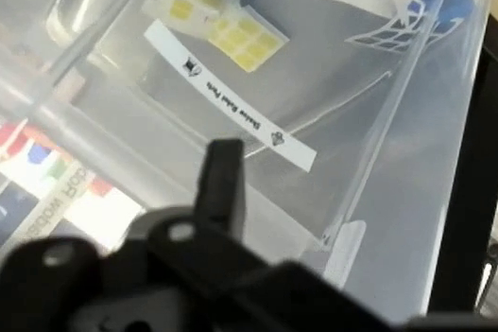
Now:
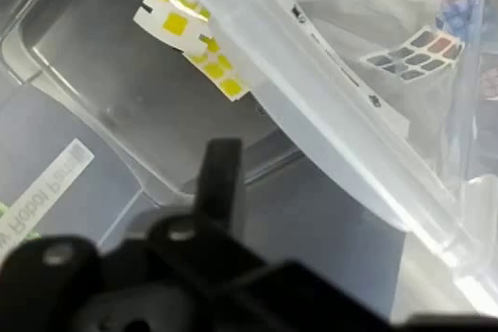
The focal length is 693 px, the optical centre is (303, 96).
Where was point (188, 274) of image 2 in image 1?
on the gripper
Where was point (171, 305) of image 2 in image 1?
on the gripper
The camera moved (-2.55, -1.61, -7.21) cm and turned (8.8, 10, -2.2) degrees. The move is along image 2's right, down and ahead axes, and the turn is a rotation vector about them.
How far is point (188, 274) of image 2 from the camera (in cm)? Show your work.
Match in image 1: it moves with the camera, so can't triangulate
Depth ≈ 10.4 cm
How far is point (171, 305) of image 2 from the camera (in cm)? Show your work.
Match in image 1: it moves with the camera, so can't triangulate
Depth ≈ 11.1 cm
